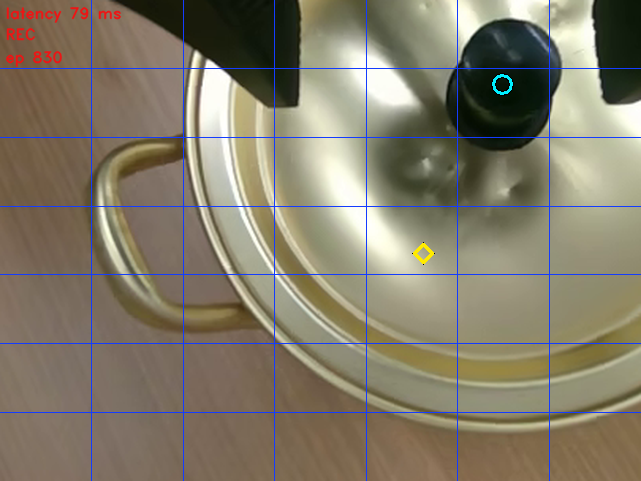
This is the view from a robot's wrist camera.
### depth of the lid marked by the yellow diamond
16.5 cm

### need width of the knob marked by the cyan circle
2.4 cm

